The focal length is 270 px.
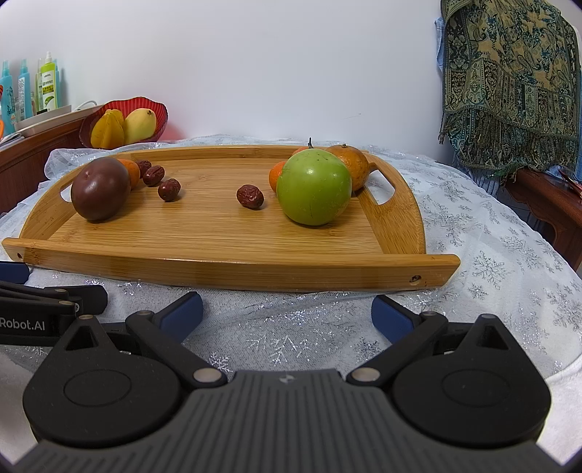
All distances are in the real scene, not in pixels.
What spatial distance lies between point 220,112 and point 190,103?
0.087 m

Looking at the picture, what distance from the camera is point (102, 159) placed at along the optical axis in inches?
8.14

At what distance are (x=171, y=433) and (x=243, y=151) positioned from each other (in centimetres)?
35.9

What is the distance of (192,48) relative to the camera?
542mm

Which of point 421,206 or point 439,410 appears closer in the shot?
point 439,410

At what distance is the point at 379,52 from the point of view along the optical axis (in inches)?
21.42

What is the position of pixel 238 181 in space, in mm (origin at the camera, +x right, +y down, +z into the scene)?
(-55, -56, 291)

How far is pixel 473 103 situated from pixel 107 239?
0.699 m

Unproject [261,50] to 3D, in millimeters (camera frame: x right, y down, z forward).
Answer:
(-67, -445, 555)

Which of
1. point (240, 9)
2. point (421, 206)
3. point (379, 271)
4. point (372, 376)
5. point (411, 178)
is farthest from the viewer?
point (240, 9)

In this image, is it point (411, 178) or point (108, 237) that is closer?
point (108, 237)

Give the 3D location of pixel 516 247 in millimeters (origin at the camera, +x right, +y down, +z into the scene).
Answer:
(248, 17, 217)

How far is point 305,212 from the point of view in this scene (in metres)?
0.198

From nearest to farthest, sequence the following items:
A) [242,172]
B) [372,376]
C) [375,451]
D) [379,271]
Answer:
[375,451]
[372,376]
[379,271]
[242,172]

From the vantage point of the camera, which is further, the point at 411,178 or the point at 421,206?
the point at 411,178

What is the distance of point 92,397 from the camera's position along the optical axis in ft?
0.123

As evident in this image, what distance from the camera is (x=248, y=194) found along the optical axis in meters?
0.228

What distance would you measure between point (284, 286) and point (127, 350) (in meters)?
0.098

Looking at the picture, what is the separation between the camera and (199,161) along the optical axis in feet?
1.157

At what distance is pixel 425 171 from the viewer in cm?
41.8

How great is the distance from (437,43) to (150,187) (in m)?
0.742

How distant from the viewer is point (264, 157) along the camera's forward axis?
36.4cm

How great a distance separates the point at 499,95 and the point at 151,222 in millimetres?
760
